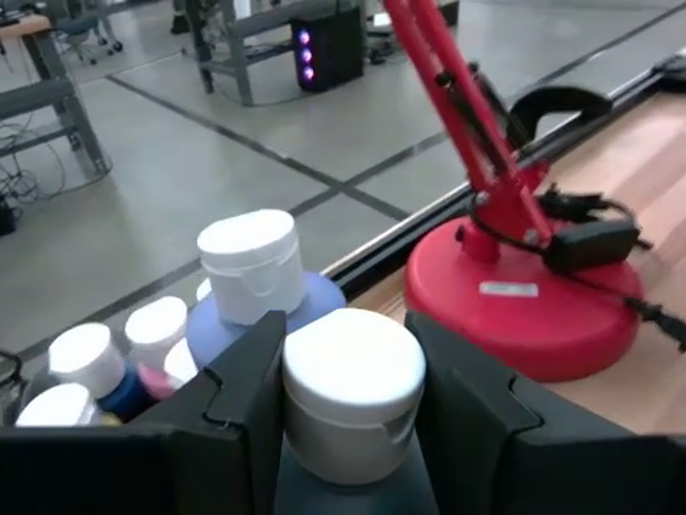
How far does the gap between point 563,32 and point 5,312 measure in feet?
13.519

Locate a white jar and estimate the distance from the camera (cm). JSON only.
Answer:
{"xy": [346, 386], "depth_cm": 7.9}

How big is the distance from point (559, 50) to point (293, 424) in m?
3.900

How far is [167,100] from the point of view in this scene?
11.560 feet

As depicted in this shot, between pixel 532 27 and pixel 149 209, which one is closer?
pixel 149 209

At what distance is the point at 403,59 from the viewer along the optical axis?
3.680 m

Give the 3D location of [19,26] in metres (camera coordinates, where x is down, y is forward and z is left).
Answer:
(-1.096, 2.057, 1.532)

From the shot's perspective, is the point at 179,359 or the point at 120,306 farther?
the point at 120,306

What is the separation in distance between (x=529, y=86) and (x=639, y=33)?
49.51 inches

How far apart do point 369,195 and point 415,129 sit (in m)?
0.742

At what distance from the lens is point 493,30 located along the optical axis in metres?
3.956

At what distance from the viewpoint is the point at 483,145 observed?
0.281 meters

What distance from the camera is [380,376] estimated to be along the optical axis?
0.081m

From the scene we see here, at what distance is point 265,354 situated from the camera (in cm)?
8.2

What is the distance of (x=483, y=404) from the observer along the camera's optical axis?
6.7 cm

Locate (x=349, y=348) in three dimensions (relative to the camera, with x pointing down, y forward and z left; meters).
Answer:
(0.017, 0.087, -0.001)

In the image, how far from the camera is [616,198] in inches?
16.55
